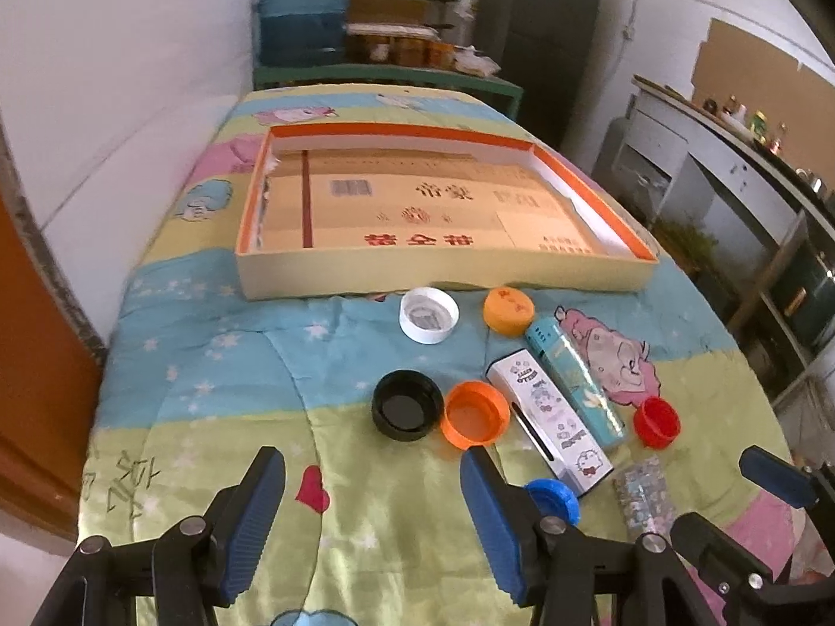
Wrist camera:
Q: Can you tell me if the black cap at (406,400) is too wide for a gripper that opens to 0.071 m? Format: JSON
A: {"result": false}
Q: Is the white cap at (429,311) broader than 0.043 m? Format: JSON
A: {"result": false}
